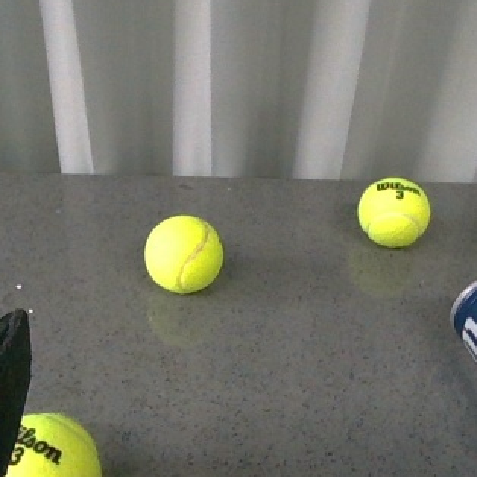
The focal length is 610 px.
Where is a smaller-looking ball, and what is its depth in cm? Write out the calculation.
Pixel: (392, 208)
Edges: (357, 212), (430, 212)
Span in the image = 430 - 357 = 73 px
Real span ~ 6.8 cm
Distance = focal length * real span / span in the image = 610 * 6.8 / 73 = 56.8 cm
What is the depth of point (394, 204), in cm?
57.3
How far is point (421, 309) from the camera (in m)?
0.528
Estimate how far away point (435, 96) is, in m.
0.684
